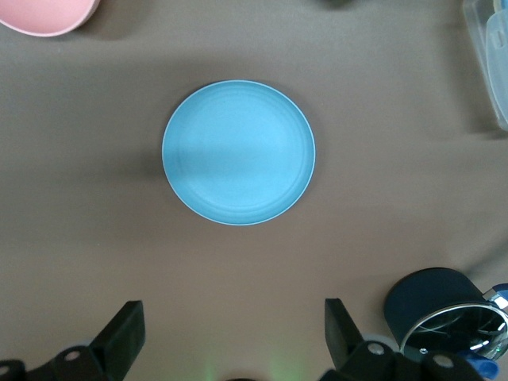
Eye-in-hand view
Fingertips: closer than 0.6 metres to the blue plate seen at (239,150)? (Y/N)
Y
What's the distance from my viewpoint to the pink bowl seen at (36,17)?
~0.327 metres
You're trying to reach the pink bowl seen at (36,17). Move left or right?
left
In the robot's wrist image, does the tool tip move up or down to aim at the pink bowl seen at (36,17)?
up
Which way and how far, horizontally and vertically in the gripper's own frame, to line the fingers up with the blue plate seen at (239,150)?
left: 0.009 metres and up: 0.086 metres
